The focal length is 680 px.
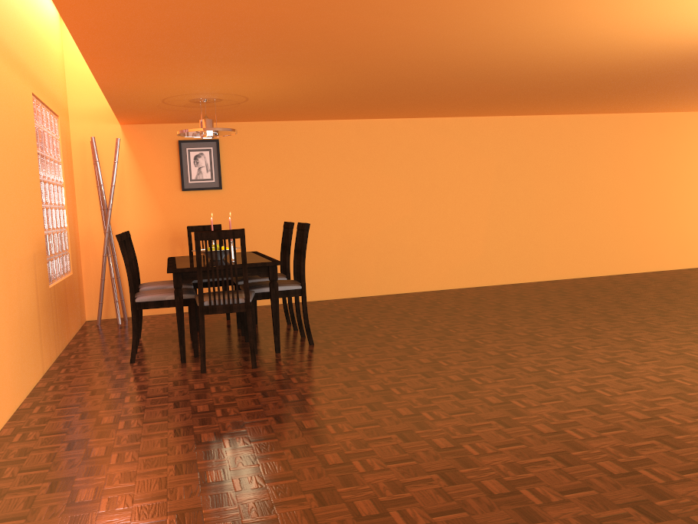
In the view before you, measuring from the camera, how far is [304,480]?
2.25 metres

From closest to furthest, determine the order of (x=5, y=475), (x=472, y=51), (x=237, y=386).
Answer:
(x=5, y=475), (x=237, y=386), (x=472, y=51)

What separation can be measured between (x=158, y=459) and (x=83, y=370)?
5.87ft

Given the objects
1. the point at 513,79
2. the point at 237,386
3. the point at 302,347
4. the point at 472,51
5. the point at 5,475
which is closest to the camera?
the point at 5,475

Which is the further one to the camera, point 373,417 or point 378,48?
point 378,48

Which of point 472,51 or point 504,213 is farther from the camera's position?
point 504,213

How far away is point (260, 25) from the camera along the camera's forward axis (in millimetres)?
3019

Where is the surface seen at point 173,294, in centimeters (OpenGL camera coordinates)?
(-109, -20, -421)

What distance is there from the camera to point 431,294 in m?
6.54

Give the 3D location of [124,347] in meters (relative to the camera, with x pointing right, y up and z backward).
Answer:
(-1.56, -0.59, -4.71)

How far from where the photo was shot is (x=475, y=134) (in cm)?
685

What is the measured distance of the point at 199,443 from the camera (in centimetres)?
266

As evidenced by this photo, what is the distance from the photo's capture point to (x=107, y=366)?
13.5 ft

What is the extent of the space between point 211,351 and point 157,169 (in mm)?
2350

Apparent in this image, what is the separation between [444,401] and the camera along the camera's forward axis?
3058mm

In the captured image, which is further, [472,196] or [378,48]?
[472,196]

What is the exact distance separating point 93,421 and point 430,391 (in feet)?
5.07

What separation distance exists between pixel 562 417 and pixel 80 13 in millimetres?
2519

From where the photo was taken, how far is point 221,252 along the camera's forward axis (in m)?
3.80

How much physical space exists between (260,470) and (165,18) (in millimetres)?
1855

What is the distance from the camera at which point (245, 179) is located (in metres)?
6.29

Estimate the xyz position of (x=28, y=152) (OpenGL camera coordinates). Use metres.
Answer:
(-1.91, 0.65, -4.02)

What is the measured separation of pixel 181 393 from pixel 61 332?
1730 mm
